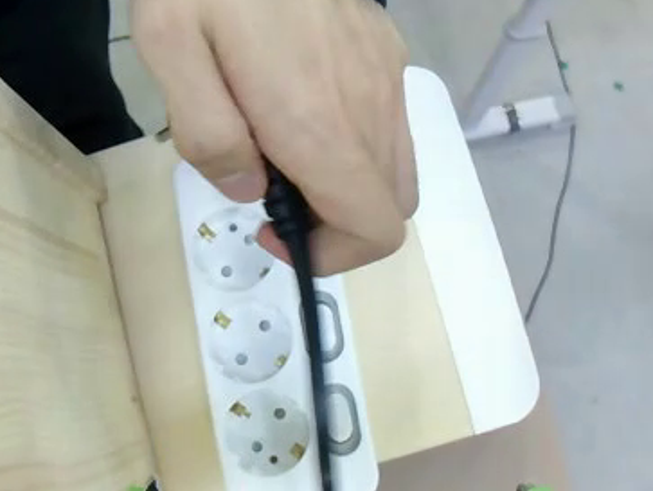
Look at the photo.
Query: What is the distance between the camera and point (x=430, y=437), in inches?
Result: Around 12.4 inches.
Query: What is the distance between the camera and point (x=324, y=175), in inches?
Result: Around 7.2 inches.
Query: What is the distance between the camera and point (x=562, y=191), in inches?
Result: Around 54.1 inches.
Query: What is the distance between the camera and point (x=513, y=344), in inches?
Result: Around 12.7 inches.
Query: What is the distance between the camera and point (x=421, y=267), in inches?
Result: Around 13.1 inches.
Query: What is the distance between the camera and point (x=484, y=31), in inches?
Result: Around 56.9 inches.
